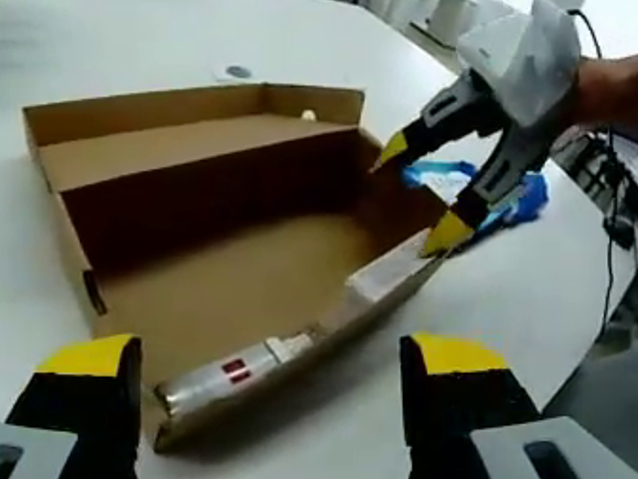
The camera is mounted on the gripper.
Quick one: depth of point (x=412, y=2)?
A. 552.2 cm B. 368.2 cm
B
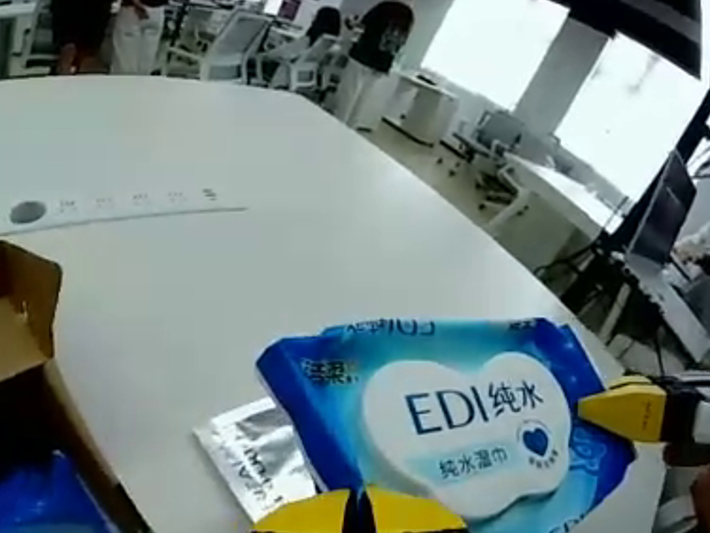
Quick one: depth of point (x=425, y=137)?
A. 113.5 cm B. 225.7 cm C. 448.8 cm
C
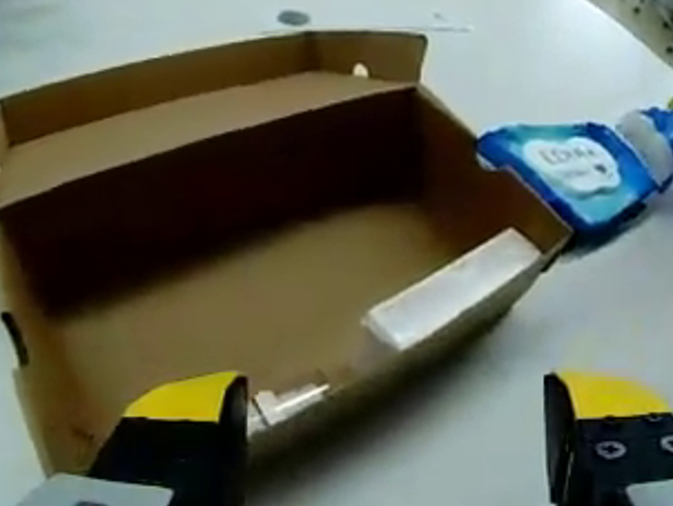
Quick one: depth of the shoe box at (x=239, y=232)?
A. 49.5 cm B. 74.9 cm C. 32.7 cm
C
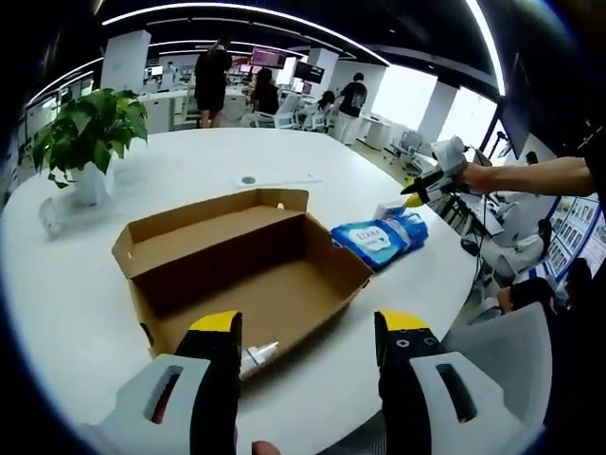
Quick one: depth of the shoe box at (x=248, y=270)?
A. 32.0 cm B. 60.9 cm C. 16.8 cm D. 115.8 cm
A
